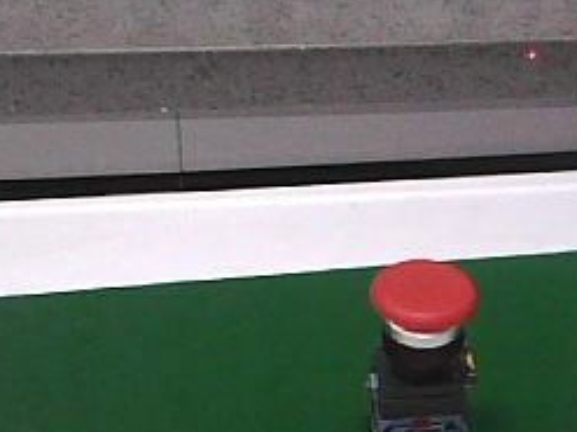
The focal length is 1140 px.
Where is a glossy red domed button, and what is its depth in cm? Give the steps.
Pixel: (428, 297)
Endpoints: (372, 296), (477, 296)
Span in pixels = 477 - 372 = 105 px
Actual span ≈ 3.8 cm
Distance = focal length × actual span / span in pixels = 1140 × 3.8 / 105 = 41.3 cm
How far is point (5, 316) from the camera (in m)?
0.50
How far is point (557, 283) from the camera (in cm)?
52.8
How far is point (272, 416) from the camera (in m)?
0.46
